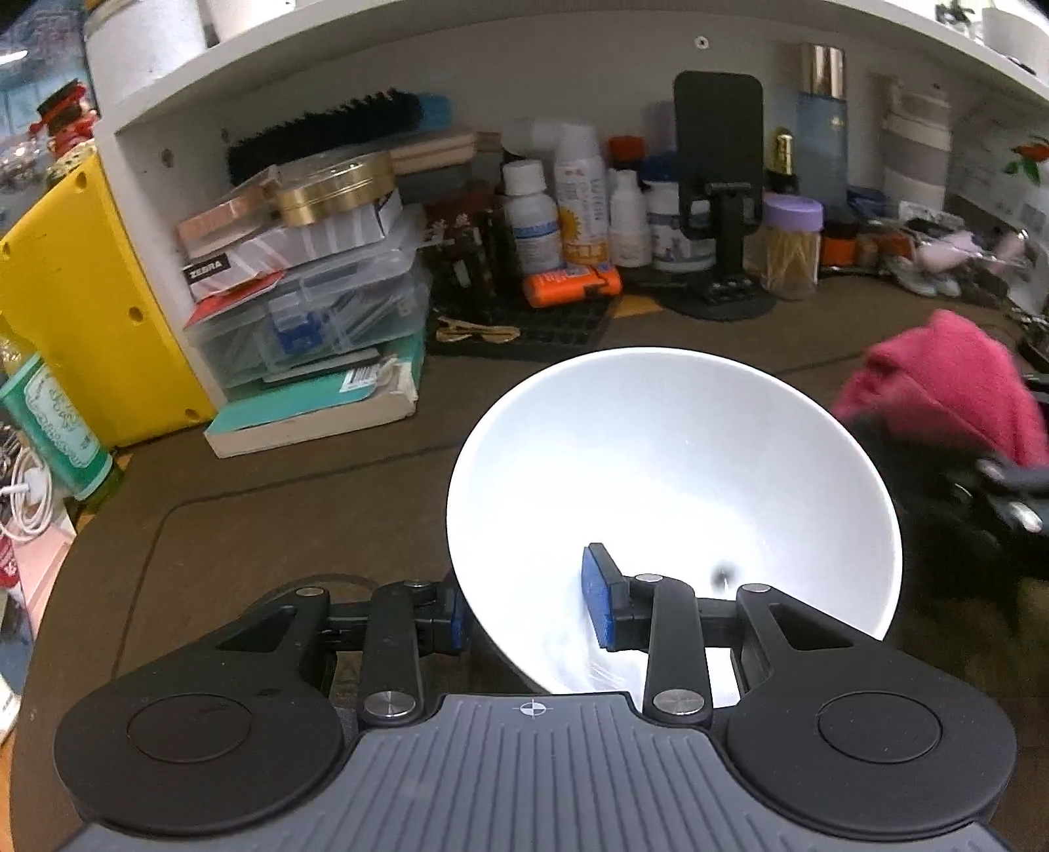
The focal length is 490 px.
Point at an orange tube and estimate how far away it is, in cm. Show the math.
Position in the image: (570, 285)
Endpoints: (524, 293), (621, 278)
Size in the image = √((621 − 524)² + (293 − 278)²) = 98 px
Real size ≈ 6.8 cm
Distance from the camera = focal length × real size ÷ size in the image = 490 × 6.8 ÷ 98 = 34.0 cm
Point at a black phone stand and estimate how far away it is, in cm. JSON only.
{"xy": [720, 197], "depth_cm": 27.8}
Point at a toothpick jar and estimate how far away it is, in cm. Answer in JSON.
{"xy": [789, 246], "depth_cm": 29.9}
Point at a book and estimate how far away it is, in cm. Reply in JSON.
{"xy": [314, 410], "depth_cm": 26.8}
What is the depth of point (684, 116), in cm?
24.4
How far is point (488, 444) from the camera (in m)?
0.136
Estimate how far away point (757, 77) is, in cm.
32.6
